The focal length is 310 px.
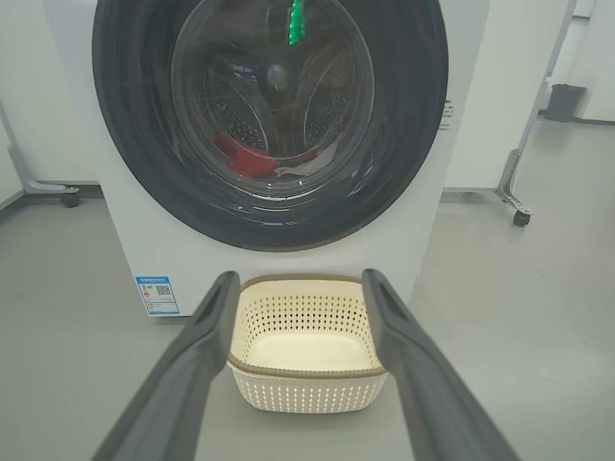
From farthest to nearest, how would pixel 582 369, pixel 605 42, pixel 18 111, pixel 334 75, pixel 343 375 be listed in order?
pixel 605 42
pixel 18 111
pixel 582 369
pixel 334 75
pixel 343 375

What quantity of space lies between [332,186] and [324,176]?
26 millimetres

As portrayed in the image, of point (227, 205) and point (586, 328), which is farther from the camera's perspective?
point (586, 328)

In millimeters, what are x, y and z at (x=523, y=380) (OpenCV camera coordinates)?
(392, 272, 562)

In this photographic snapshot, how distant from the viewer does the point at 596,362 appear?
602 millimetres

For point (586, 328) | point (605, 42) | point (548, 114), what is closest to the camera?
point (586, 328)

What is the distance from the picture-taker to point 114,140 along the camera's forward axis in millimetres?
435

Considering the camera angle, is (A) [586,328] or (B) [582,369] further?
(A) [586,328]

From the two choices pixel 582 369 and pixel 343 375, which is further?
pixel 582 369

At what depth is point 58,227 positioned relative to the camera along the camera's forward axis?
0.921 meters

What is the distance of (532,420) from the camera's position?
0.494 metres

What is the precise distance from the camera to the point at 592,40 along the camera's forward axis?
2364 mm

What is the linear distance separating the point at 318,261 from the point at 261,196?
6.46 inches

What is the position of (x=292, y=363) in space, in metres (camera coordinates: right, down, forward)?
(-0.028, 0.244, 0.565)

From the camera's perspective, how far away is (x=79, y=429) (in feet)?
1.416

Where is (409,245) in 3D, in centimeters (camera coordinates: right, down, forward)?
(18.7, 2.7, 58.3)

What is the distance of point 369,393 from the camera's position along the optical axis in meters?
0.445

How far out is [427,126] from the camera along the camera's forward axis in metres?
0.440

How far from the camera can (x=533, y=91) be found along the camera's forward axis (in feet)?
3.381

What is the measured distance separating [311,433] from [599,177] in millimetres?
1954

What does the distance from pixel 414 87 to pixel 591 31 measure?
3030 mm

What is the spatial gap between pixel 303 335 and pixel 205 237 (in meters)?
0.274

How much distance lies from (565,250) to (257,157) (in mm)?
999
